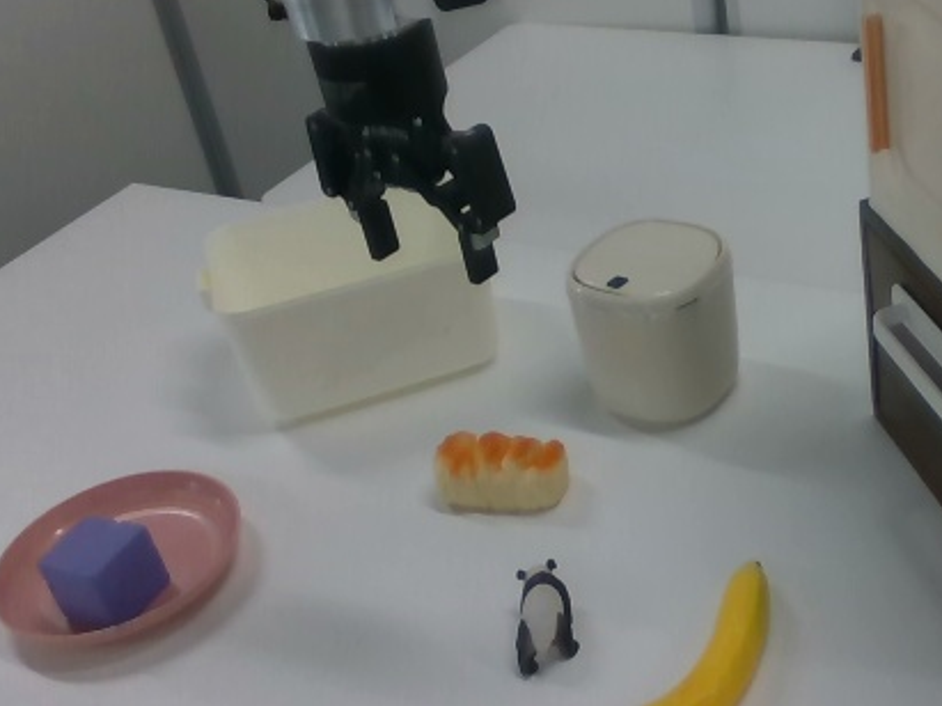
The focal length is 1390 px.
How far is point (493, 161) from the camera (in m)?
0.841
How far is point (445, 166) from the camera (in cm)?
86.5
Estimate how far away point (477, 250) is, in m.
0.870
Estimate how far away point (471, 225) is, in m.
0.856
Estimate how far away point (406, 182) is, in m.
0.869
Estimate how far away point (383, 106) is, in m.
0.820
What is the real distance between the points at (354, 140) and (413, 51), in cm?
9.1
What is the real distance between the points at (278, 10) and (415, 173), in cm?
12.2
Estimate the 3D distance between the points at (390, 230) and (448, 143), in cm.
12.3
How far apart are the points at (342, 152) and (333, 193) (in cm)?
2.9
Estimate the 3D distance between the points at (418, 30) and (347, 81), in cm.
5.3
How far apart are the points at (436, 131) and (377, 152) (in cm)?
4.7
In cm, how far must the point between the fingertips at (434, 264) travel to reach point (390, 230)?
4.7
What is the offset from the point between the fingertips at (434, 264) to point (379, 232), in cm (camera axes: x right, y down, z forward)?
-3.9, -2.2, 1.4
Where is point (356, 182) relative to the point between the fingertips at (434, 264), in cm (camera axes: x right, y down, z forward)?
-4.5, -5.1, -2.6
